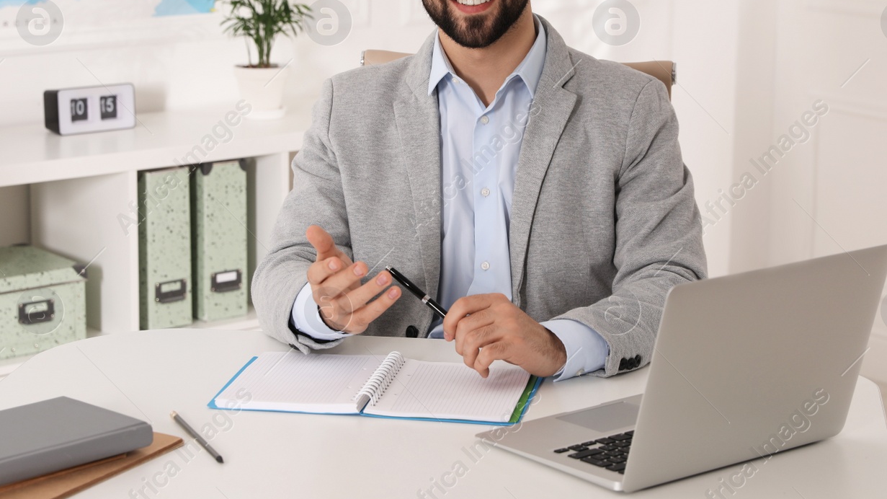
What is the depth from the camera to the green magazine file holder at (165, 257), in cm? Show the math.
Edges: (163, 169), (166, 328)
Physical size across the view ≈ 38.6 cm
Size in the image = √((166 - 163)² + (328 - 169)²) = 159 px
Focal length ≈ 1140 px
Depth = focal length · physical size / size in the image = 1140 · 38.6 / 159 = 276.8 cm
